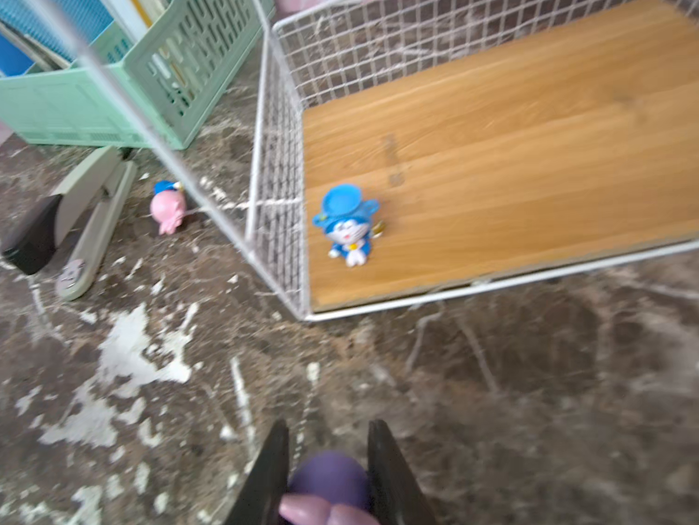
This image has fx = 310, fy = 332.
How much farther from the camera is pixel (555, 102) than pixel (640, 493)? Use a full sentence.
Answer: The difference in camera distance, pixel (555, 102) minus pixel (640, 493), is 8.9 centimeters.
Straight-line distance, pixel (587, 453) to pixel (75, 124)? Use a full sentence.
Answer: A string stretched from pixel (587, 453) to pixel (75, 124) would measure 53.1 centimeters.
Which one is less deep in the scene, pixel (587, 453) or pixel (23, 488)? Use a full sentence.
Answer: When pixel (587, 453) and pixel (23, 488) are compared by distance to the camera, the closer is pixel (587, 453).
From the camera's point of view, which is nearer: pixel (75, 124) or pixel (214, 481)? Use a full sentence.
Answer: Looking at pixel (75, 124) and pixel (214, 481), what sits nearer the lens is pixel (214, 481).
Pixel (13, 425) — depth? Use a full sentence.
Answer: From where the picture was taken, pixel (13, 425) is about 21.7 centimeters away.
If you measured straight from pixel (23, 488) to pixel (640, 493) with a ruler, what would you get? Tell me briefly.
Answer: Straight-line distance, pixel (23, 488) to pixel (640, 493): 34.8 centimeters.
